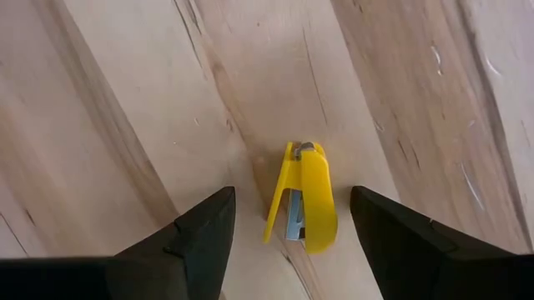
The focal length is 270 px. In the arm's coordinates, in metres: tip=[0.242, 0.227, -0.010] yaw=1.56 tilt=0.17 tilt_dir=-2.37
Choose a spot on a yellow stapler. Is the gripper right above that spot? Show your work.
Yellow stapler: at (304, 200)
Spot straight below the gripper: (297, 195)
Gap right in the picture ≈ 0.003 m
Gap up in the picture ≈ 0.003 m
Picture right, in the arm's axes = (cos(yaw), sin(yaw)) = (cos(1.56), sin(1.56)) = (0.011, 1.000)
Picture up, in the arm's axes = (-sin(yaw), cos(yaw)) = (-1.000, 0.011)
Move = gap right × picture right + gap up × picture up = 0.003 × (0.011, 1.000) + 0.003 × (-1.000, 0.011) = (-0.003, 0.003) m
New position = tip + move = (0.242, 0.227) + (-0.003, 0.003) = (0.239, 0.230) m
Distance to move = √((-0.003)² + 0.003²) = 0.004 m
Lined up (within 0.02 m)? 0.004 < 0.02, so yes
